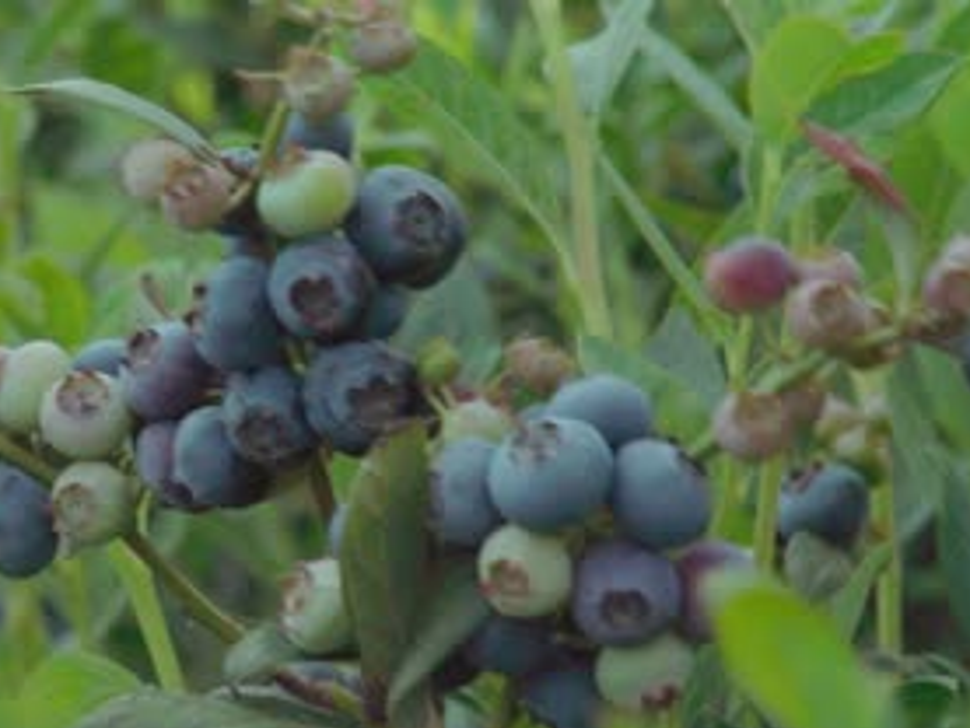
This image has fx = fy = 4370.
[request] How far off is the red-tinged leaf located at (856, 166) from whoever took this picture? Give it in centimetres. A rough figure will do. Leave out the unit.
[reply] 56
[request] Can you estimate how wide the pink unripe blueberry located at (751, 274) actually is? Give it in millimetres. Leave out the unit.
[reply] 11
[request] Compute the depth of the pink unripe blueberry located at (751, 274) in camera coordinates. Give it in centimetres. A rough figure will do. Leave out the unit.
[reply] 52
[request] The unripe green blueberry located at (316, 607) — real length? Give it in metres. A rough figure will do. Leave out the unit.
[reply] 0.01
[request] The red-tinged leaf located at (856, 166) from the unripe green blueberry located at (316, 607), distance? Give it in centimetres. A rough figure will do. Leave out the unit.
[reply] 9
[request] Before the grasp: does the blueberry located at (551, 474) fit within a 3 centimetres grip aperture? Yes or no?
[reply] yes
